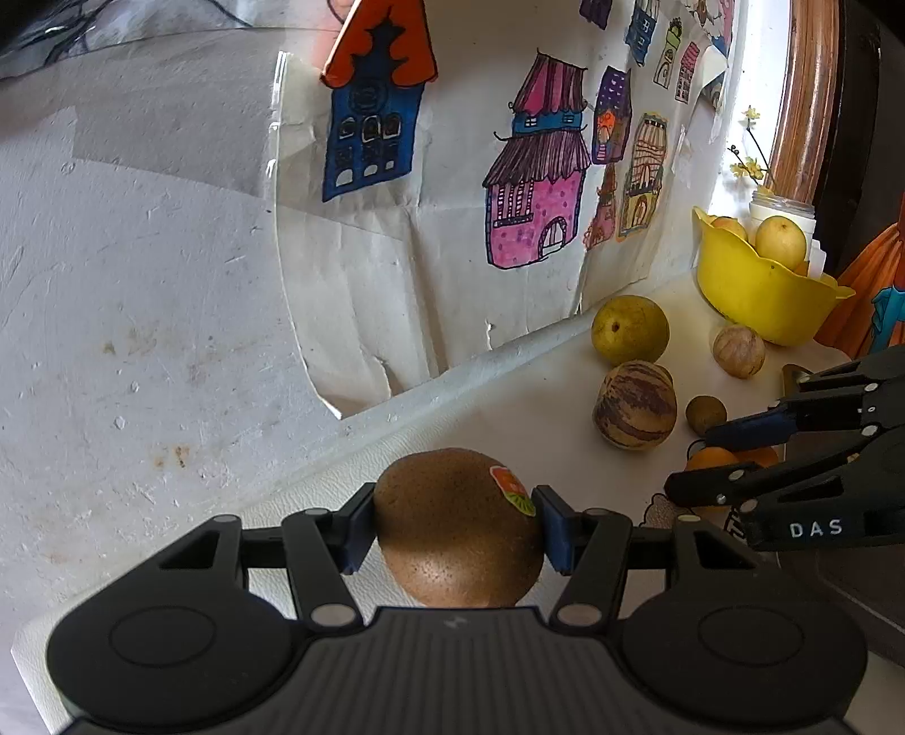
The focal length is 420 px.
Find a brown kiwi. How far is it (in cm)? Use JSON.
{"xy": [458, 528], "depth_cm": 11.5}
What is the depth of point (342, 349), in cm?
13.9
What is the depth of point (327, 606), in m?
0.062
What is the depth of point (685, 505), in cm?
18.4
